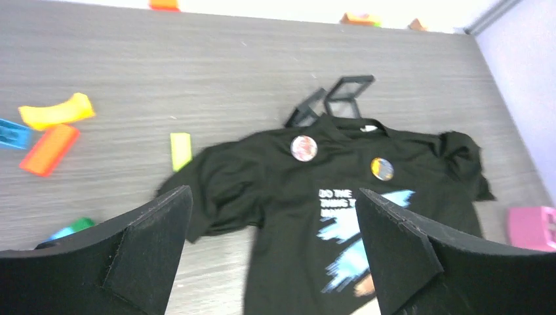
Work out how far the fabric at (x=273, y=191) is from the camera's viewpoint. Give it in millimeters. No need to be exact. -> ~459 mm
